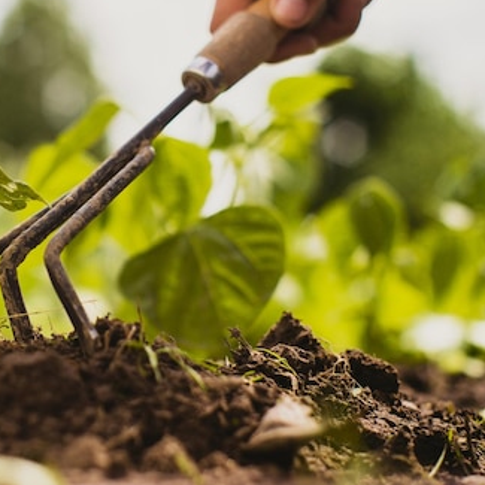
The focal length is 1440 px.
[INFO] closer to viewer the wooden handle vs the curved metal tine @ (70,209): the curved metal tine
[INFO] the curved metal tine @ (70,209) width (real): 0.8 cm
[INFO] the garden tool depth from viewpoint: 62.5 cm
